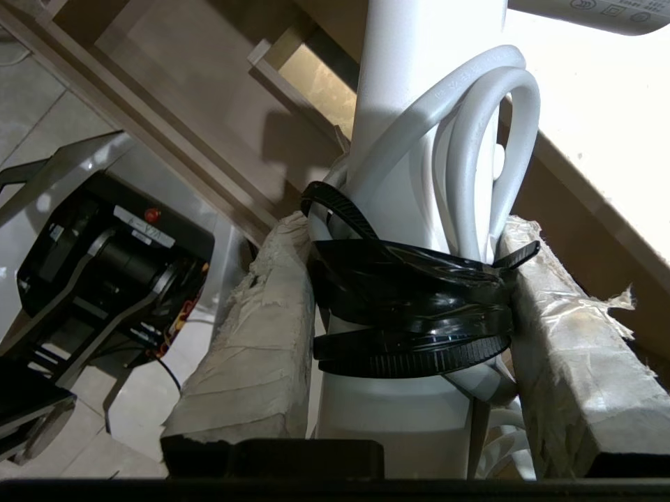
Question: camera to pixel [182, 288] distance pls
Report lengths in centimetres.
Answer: approximately 88.2 centimeters

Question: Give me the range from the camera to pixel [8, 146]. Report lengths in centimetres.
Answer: approximately 112.8 centimeters

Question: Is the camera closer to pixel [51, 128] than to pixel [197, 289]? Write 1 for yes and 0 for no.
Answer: 0

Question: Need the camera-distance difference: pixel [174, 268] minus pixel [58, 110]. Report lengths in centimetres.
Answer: approximately -24.1 centimeters

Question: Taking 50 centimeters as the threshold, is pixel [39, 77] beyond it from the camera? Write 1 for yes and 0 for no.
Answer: 1

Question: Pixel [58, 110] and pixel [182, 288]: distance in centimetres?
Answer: approximately 59.1 centimeters

